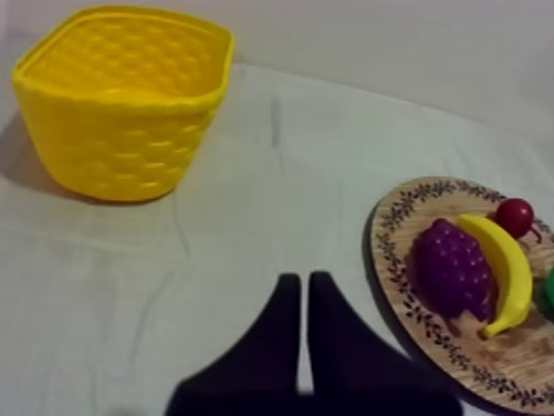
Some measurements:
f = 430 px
Q1. Find the depth of the spot at column 128, row 156.
A1. 33.4 centimeters

Q2. Let me know the depth of the spot at column 110, row 239.
A2. 35.1 centimeters

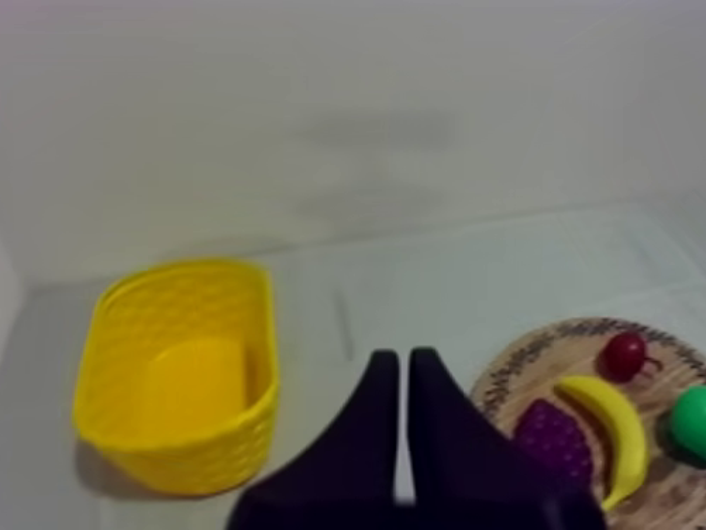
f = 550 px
Q3. Find the depth of the spot at column 462, row 138.
A3. 71.2 centimeters

Q4. Let me know the depth of the spot at column 627, row 354.
A4. 52.9 centimeters

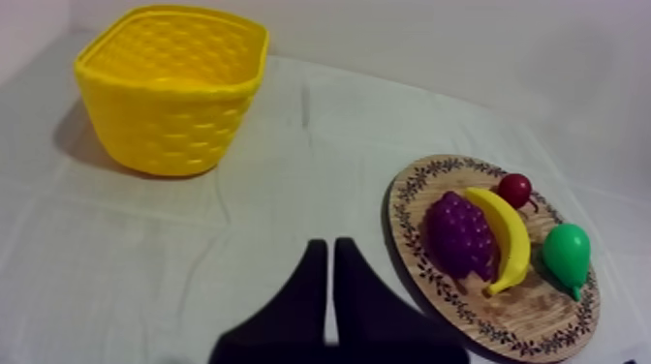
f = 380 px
Q5. Find the depth of the spot at column 576, row 215.
A5. 55.0 centimeters

Q6. Let me know the depth of the spot at column 510, row 278.
A6. 36.4 centimeters

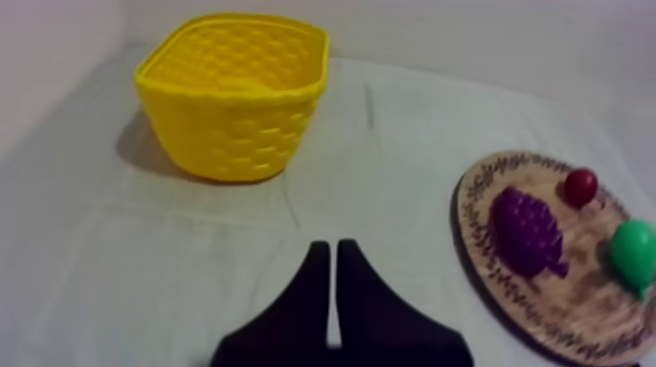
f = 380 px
Q7. Find the depth of the spot at column 25, row 234.
A7. 29.7 centimeters

Q8. Let me know the depth of the spot at column 130, row 101.
A8. 49.1 centimeters

